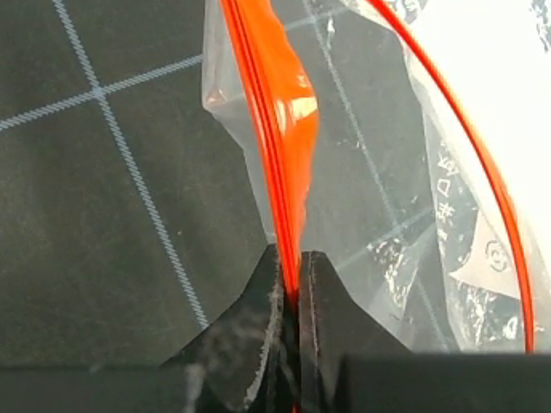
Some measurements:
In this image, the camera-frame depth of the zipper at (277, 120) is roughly 0.107 meters.
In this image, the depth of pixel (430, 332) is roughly 0.308 meters.
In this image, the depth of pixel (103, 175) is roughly 0.234 meters.
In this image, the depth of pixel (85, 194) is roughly 0.230 meters.
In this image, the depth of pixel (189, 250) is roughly 0.248 meters.
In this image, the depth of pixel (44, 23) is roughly 0.228 meters.
